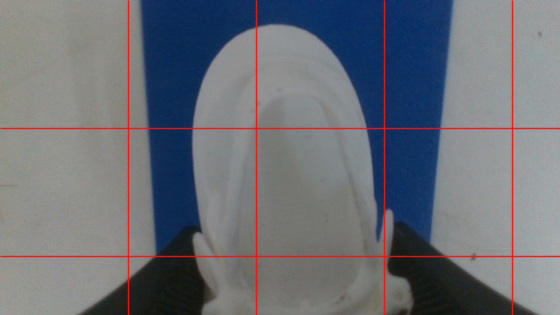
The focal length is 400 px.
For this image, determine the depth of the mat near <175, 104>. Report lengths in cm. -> 14.4
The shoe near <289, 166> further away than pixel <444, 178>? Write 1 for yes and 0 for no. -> 0
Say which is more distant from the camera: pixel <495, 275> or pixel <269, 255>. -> pixel <495, 275>
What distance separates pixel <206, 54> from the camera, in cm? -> 14.0
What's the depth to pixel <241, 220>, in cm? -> 11.9
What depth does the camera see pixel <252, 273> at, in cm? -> 11.9
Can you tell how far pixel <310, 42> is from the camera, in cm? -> 13.5
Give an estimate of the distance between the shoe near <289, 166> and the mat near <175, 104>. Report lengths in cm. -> 5.4
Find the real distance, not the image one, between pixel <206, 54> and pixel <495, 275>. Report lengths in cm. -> 13.4
